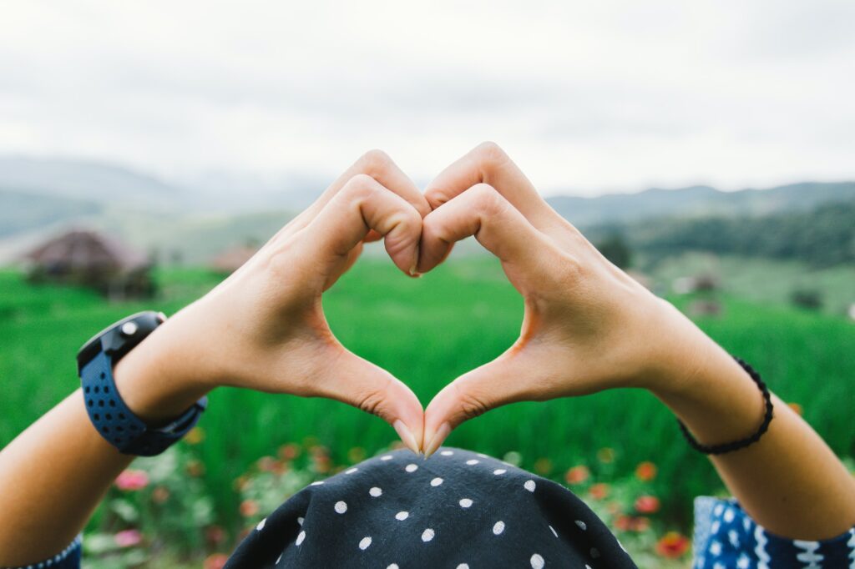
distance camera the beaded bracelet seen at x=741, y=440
34.1 centimetres
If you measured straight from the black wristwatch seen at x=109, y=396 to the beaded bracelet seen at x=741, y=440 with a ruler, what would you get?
28.4 centimetres
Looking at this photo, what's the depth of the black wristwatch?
32.8 centimetres
